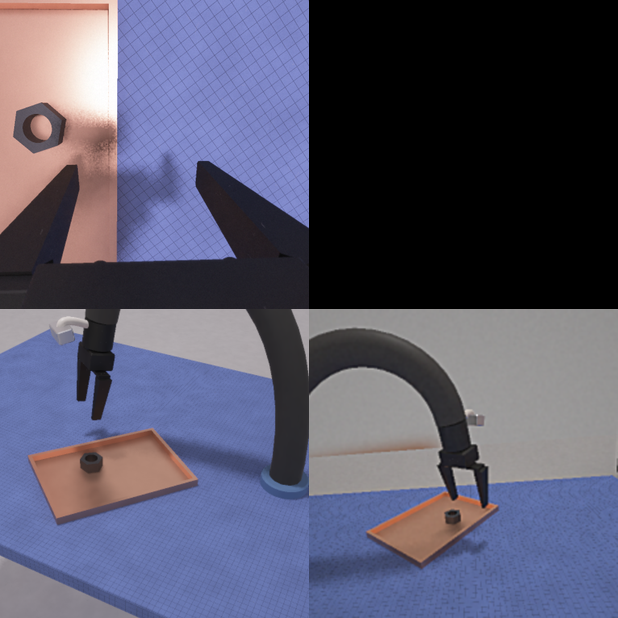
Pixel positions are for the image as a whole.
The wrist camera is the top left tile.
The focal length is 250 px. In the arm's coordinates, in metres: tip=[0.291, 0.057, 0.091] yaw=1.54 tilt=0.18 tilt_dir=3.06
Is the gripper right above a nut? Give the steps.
Nut: at (27, 133)
Spot straight below the gripper: (130, 152)
Offset right in the image ~ -0.091 m
Offset up in the image ~ 0.022 m
Image right, in the arm's axes = (cos(yaw), sin(yaw)) = (cos(1.54), sin(1.54)) = (0.031, 1.000)
Image up, in the arm's axes = (-sin(yaw), cos(yaw)) = (-1.000, 0.031)
Move = offset right * image right + offset up * image up = -0.091 * (0.031, 1.000) + 0.022 * (-1.000, 0.031) = (-0.025, -0.090) m
New position = tip + move = (0.291, 0.057) + (-0.025, -0.090) = (0.266, -0.033) m
Length of the move = sqrt((-0.025)**2 + (-0.090)**2) = 0.093 m
Lined up (within 0.02 m)? 0.093 >= 0.02, so no
